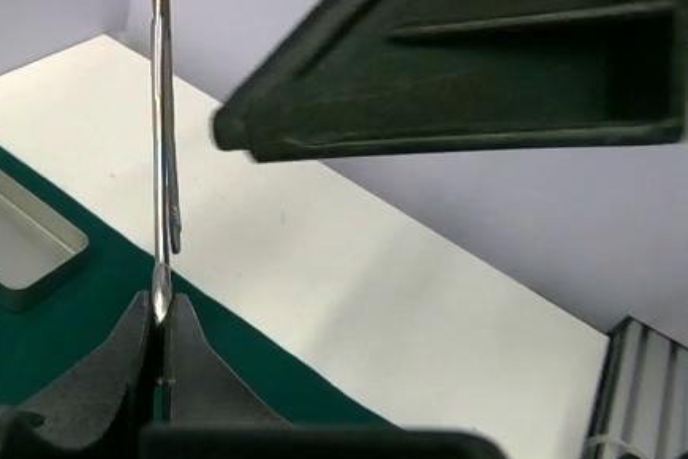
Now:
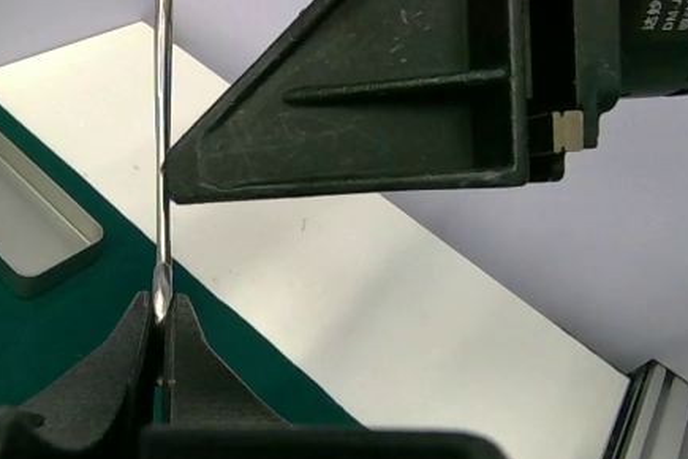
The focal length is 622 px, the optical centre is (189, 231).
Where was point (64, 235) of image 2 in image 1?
[48, 247]
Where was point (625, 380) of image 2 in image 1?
[605, 339]
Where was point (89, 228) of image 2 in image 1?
[73, 238]
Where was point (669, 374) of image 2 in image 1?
[645, 328]
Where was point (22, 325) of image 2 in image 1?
[16, 338]
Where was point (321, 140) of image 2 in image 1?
moved
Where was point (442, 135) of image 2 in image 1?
moved
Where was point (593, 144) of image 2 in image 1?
moved
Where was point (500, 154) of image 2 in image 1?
moved
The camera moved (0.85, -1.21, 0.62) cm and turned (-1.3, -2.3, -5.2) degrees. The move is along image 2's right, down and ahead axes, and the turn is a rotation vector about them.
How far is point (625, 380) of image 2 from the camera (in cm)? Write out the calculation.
Same point in image 1: (605, 339)
Lens distortion: too large to triangulate
Depth ≈ 60.6 cm
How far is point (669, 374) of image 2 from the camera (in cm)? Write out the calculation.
Same point in image 1: (645, 328)
Lens distortion: too large to triangulate
Depth ≈ 61.5 cm
